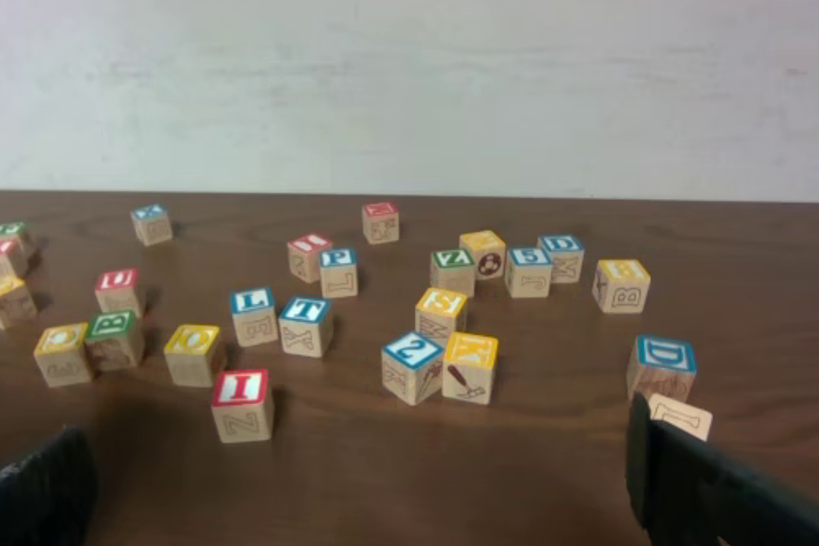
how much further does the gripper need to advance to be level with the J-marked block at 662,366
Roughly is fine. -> 20cm.
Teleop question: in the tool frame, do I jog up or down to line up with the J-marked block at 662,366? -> Down.
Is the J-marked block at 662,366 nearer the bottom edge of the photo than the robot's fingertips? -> No.
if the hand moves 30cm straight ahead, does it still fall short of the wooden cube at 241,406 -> No.
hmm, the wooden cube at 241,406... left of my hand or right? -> Left.
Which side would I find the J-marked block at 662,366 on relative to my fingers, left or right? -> Right.
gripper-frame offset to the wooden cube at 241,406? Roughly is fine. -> 7cm to the left; 12cm down; 17cm forward.
